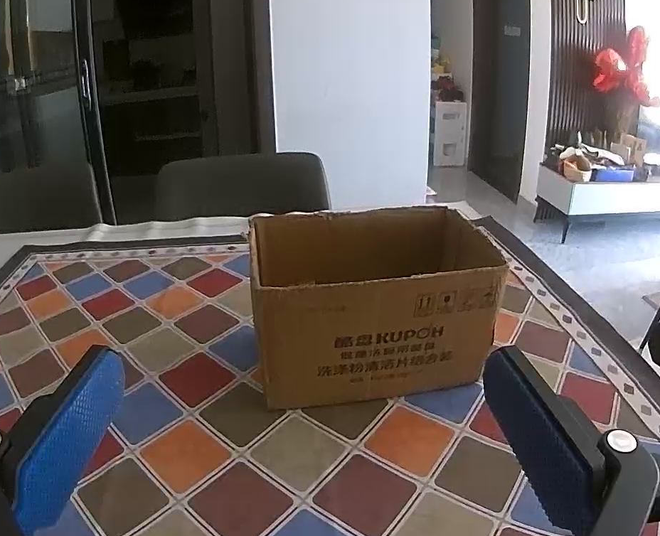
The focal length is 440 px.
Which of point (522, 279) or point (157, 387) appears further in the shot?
point (522, 279)

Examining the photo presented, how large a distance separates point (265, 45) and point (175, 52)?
81.51 inches

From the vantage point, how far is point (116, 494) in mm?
318

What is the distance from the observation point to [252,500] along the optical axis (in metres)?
0.330

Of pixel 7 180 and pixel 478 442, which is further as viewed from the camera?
pixel 7 180

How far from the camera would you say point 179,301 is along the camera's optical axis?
1.973 feet

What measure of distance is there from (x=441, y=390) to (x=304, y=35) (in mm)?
1351

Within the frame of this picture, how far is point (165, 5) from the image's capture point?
2663 mm

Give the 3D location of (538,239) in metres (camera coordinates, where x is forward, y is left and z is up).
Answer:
(2.450, -1.268, 0.151)

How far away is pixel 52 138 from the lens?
153.3cm

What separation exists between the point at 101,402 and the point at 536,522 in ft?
1.153

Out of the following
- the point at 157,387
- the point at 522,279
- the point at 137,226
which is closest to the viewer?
the point at 157,387

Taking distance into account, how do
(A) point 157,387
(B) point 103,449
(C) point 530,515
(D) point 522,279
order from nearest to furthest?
(C) point 530,515, (B) point 103,449, (A) point 157,387, (D) point 522,279

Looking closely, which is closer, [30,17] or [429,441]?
[429,441]

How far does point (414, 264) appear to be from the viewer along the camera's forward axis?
527mm

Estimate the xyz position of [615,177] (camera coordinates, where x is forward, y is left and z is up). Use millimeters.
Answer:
(2191, -1733, 496)

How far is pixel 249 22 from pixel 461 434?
1.490 m

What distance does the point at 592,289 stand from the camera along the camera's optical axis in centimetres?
193.3

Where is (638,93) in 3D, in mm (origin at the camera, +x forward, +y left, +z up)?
(2079, -1963, 1022)

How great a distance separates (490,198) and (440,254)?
2809 millimetres

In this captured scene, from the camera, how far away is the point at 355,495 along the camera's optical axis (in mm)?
336

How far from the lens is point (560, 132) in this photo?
8.040 ft

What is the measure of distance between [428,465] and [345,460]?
0.247ft
